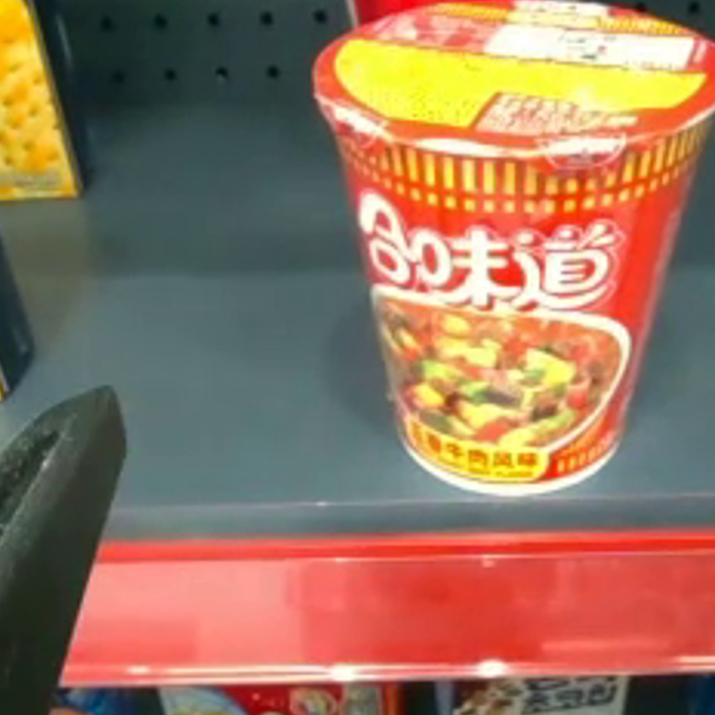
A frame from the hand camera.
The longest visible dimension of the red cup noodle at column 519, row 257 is 11 cm.
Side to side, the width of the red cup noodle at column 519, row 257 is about 7 cm.
